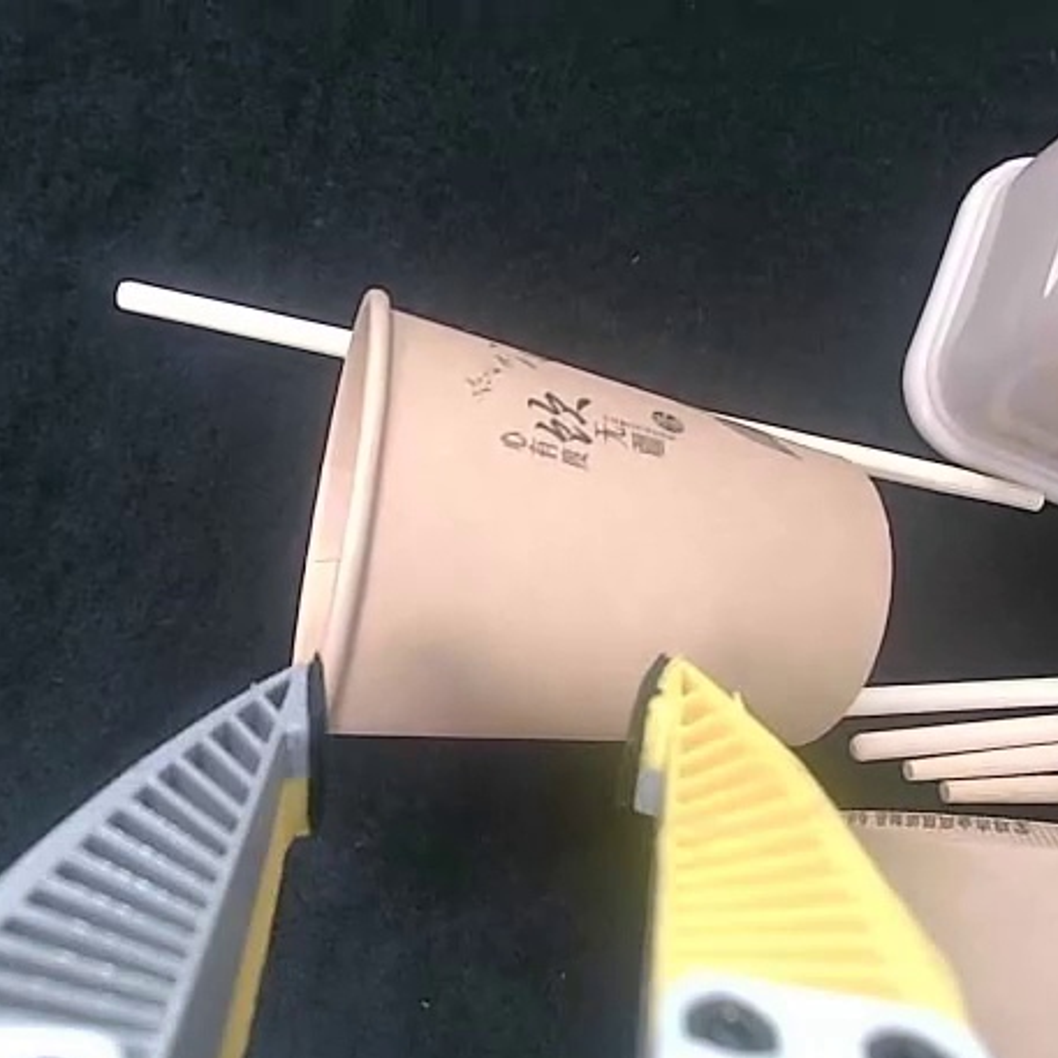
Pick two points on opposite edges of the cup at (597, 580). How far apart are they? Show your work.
True size ≈ 5.7 cm
Edge pixels: (574, 740), (626, 385)
Size in pixels = √((626 - 574)² + (740 - 385)²) = 359 px
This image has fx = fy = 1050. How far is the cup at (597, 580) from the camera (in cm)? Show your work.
Depth = focal length × true size / size in pixels = 1050 × 5.7 / 359 = 16.7 cm
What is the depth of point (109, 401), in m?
0.222
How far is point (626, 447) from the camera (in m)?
0.158
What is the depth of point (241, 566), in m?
0.216
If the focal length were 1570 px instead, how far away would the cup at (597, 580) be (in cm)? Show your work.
Depth = focal length × true size / size in pixels = 1570 × 5.7 / 359 = 24.9 cm
